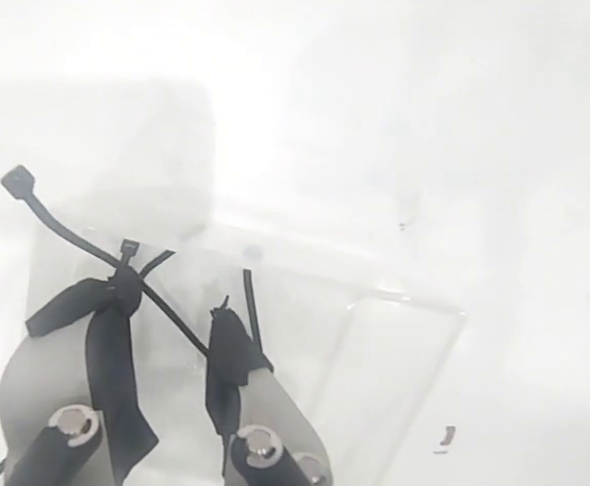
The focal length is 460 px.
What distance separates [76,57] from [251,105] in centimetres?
4.8

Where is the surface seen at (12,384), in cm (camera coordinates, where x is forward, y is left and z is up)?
(8.8, 6.3, -3.1)

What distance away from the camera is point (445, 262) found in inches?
6.22

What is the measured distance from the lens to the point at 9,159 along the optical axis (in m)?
0.121

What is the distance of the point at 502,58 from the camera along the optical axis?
15.1 centimetres

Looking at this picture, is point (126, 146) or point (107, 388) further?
point (126, 146)

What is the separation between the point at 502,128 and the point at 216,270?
0.087 metres

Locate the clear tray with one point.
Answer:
[360, 369]

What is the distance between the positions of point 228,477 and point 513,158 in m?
0.121

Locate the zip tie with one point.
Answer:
[74,235]

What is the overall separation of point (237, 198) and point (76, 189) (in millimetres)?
47

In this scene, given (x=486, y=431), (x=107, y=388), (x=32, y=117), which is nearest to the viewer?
(x=107, y=388)

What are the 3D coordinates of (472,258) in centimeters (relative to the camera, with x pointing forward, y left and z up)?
(16.0, -5.0, -0.7)

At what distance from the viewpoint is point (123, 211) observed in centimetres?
13.1

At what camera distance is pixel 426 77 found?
147mm

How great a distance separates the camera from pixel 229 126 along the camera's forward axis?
0.135 metres

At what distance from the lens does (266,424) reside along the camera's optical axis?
96 millimetres

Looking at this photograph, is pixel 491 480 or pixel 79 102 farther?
pixel 491 480

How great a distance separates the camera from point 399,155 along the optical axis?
0.148 meters
